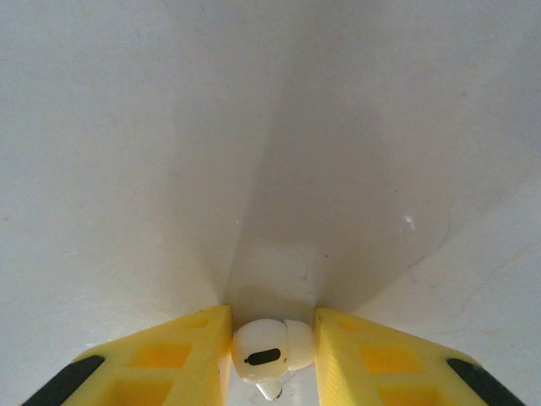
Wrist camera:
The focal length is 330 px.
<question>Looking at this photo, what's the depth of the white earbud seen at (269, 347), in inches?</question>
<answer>About 3 inches from the camera.</answer>
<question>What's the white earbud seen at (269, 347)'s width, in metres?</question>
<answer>About 0.02 metres, judging by the image.</answer>
